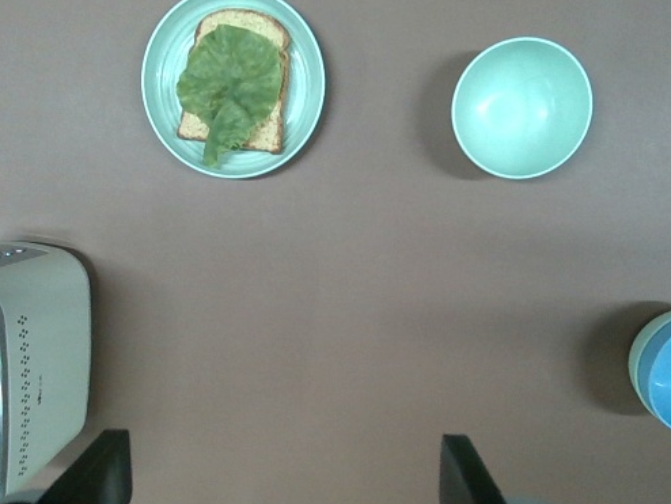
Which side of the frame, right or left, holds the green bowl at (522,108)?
right
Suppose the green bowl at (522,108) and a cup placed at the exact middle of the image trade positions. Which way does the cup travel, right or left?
right
